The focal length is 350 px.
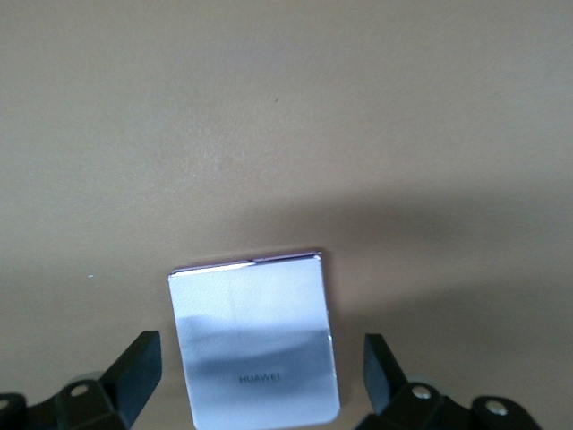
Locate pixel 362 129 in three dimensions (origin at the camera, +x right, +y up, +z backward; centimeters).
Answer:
(3.4, 4.1, -16.2)

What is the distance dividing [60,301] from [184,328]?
72 millimetres

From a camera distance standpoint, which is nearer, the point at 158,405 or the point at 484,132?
the point at 484,132

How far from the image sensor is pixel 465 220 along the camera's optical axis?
0.528 ft

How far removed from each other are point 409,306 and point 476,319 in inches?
1.26

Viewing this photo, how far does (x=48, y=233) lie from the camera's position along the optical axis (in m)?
0.176

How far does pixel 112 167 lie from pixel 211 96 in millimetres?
61

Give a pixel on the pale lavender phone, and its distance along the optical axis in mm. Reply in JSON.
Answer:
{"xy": [255, 340], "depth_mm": 161}

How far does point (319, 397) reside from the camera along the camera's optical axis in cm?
16.3

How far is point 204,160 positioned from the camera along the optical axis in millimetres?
167

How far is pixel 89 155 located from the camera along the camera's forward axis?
17.1cm

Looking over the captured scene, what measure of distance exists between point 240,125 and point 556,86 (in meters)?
0.144

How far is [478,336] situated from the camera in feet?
0.539

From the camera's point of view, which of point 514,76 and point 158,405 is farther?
point 158,405

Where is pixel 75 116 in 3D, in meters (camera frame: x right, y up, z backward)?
(-0.106, 0.049, -0.170)

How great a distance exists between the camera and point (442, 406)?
0.099 meters

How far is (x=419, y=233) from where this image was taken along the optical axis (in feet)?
0.535
